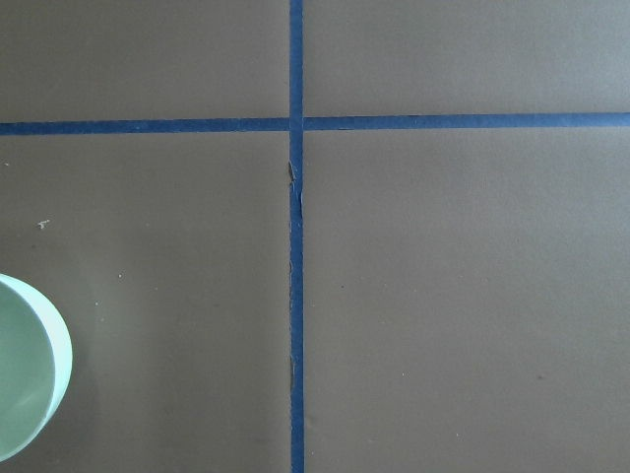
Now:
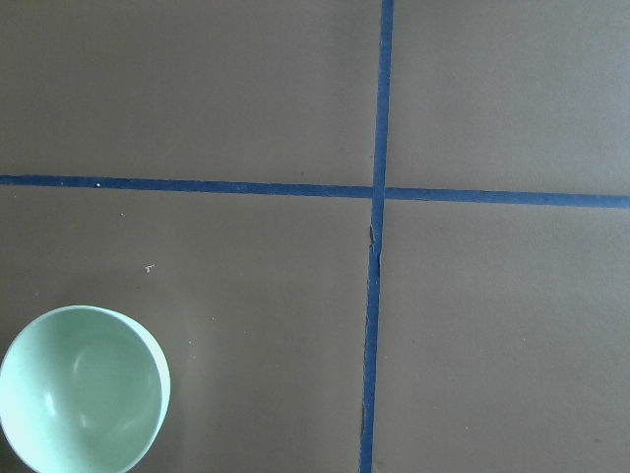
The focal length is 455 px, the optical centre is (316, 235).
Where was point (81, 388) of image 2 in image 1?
out of view
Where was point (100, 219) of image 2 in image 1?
out of view
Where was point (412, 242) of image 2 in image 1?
[336, 178]
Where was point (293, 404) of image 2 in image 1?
[216, 363]
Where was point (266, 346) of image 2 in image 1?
[181, 302]
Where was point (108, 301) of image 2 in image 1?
[0, 263]
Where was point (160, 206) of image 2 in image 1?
[50, 152]
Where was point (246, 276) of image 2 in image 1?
[154, 226]
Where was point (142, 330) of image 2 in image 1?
[32, 294]
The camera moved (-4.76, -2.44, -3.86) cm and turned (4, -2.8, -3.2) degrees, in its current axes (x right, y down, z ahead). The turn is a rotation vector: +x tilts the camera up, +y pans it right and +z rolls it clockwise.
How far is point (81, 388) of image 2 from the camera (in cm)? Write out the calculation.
Same point in image 1: out of view, so can't triangulate
Estimated depth: about 39.5 cm
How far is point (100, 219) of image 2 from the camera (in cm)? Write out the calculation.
Same point in image 1: out of view, so can't triangulate
Estimated depth: about 41.2 cm
